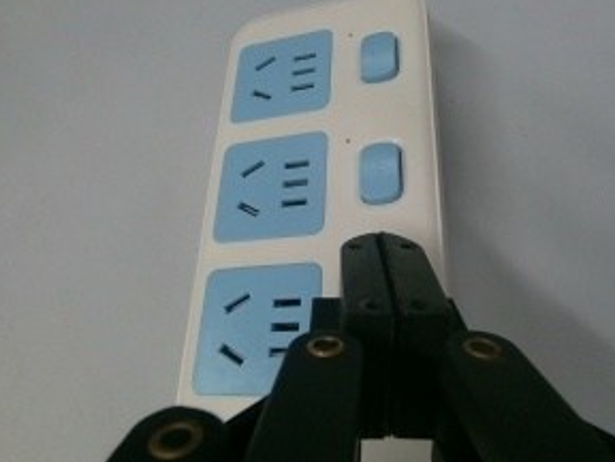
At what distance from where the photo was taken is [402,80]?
0.14 metres

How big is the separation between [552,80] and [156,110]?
163mm

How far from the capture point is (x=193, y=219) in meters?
0.18

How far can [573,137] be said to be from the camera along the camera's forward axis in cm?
14.4

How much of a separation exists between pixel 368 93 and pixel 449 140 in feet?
0.12

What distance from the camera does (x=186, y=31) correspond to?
230 millimetres

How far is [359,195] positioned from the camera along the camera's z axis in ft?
0.42

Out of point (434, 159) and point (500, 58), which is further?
point (500, 58)

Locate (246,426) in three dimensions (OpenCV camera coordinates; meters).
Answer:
(-0.009, 0.028, 0.066)

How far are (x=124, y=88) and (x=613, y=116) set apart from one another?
0.21 m

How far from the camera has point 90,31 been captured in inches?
10.15

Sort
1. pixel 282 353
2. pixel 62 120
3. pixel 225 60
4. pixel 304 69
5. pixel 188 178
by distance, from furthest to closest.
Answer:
pixel 62 120, pixel 225 60, pixel 188 178, pixel 304 69, pixel 282 353

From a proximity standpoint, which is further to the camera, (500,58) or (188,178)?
(188,178)

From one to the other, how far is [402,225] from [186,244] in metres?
0.09

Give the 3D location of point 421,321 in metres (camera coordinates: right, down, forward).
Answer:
(0.018, 0.014, 0.071)

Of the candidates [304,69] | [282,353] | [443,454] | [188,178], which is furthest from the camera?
[188,178]

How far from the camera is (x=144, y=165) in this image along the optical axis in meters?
0.20

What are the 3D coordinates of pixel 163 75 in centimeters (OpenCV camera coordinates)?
(-6.7, -7.3, 22.2)

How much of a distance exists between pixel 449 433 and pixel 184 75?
7.77 inches

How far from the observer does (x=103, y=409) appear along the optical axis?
0.16 metres

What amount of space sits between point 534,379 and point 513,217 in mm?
90

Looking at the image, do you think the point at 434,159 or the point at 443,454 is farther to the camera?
the point at 434,159

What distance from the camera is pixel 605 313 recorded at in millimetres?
121
